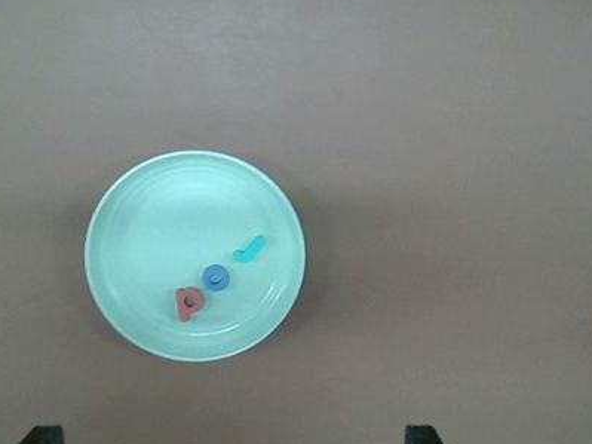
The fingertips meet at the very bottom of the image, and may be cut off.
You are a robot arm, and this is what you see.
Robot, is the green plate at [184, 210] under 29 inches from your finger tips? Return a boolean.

true

